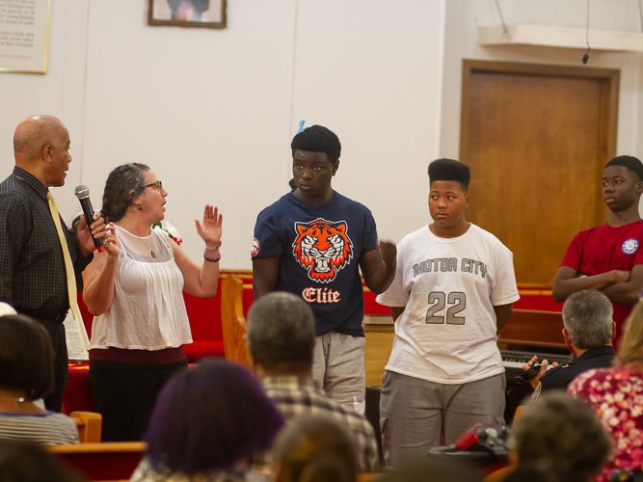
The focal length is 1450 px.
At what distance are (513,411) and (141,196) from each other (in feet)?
10.1

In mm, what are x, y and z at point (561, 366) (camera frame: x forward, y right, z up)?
(5978, 989, -518)

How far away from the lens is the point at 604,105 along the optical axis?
14004 mm

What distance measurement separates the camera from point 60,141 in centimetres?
603

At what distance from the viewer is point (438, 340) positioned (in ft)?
20.8

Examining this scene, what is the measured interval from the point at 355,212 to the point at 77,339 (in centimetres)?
217

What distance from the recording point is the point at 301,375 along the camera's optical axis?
3867mm

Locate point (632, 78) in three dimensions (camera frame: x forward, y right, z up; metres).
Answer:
(13.92, 2.99, 1.56)

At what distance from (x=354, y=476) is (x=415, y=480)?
0.47m

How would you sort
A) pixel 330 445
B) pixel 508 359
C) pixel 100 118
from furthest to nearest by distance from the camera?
pixel 100 118 → pixel 508 359 → pixel 330 445

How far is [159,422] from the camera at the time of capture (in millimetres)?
2844

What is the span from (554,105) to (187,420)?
11.5 meters

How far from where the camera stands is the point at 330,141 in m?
6.27

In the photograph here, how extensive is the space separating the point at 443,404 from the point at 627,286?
56.2 inches

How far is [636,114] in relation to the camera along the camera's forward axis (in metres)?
14.0

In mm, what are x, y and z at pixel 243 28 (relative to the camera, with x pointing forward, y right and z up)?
(11966, -645, 1756)

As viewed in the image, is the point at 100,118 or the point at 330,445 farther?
the point at 100,118

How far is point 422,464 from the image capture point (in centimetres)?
218

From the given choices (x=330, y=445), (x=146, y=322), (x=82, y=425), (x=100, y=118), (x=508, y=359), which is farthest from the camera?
(x=100, y=118)

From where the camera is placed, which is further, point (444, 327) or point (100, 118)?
point (100, 118)

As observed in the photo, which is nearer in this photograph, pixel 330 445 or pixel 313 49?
pixel 330 445

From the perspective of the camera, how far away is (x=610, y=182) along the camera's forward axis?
7676mm

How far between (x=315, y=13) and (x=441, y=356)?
626cm
